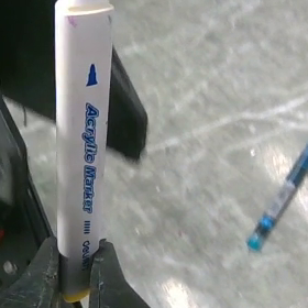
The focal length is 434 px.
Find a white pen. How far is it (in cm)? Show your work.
Location: (84, 123)
Opposite edges: (56, 118), (108, 118)
Size in the image = 108 - 56 = 52 px
Actual size: about 1.2 cm
Depth = focal length * actual size / size in the image = 434 * 1.2 / 52 = 10.0 cm
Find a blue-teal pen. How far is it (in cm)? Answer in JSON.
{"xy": [300, 173], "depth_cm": 34.2}
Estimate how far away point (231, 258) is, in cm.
35.1
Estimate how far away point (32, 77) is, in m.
0.146
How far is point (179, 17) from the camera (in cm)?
46.9
